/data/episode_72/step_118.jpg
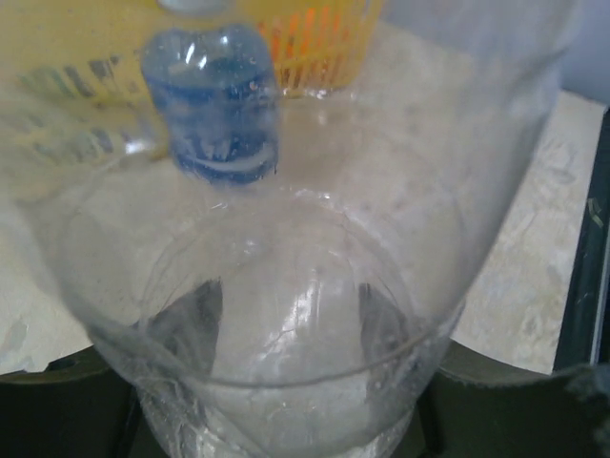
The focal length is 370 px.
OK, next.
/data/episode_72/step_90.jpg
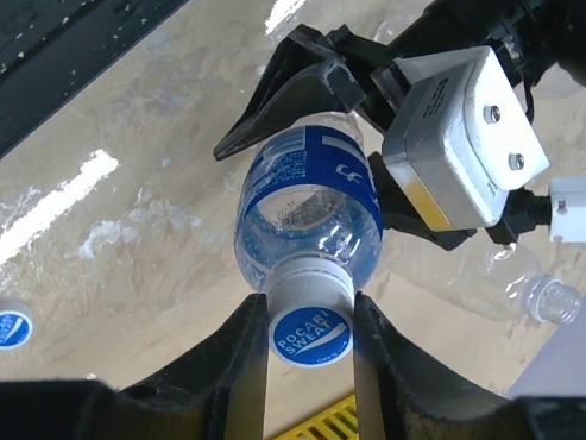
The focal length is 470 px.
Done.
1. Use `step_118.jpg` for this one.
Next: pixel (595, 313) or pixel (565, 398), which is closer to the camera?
pixel (565, 398)
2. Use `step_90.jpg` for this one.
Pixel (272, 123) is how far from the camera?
about 0.233 m
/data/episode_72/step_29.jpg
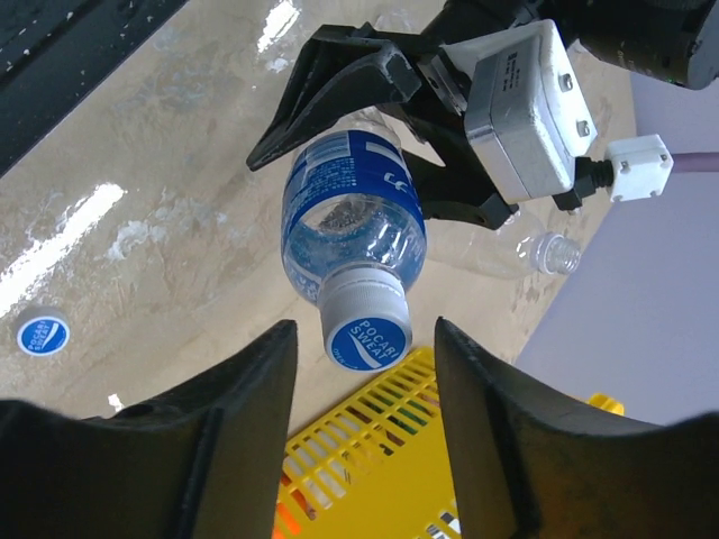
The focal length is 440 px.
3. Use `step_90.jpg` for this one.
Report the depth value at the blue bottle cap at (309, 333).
about 0.138 m
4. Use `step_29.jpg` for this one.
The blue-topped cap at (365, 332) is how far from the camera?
about 0.145 m
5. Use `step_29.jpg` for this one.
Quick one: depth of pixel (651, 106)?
about 0.813 m
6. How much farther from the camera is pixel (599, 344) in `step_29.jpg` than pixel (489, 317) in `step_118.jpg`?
0.453 m
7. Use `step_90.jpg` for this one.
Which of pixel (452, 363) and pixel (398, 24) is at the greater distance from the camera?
pixel (452, 363)
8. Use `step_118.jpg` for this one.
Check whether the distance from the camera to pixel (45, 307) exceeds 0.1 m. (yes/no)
yes
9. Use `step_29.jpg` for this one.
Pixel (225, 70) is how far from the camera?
about 0.334 m
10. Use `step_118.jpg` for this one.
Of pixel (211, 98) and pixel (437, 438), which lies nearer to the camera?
pixel (437, 438)
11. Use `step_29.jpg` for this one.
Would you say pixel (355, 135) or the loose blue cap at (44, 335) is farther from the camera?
the loose blue cap at (44, 335)
